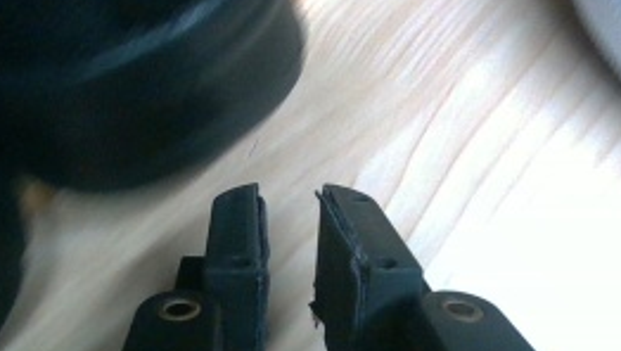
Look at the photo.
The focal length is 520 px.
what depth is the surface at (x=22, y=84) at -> The surface at (x=22, y=84) sits about 3.3 in away.
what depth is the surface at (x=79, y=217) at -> The surface at (x=79, y=217) sits about 5.0 in away.
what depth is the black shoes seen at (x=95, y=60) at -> The black shoes seen at (x=95, y=60) sits about 3.3 in away.
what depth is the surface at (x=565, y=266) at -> The surface at (x=565, y=266) sits about 5.3 in away.
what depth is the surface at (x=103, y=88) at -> The surface at (x=103, y=88) sits about 3.4 in away.
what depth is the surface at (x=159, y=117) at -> The surface at (x=159, y=117) sits about 3.8 in away.
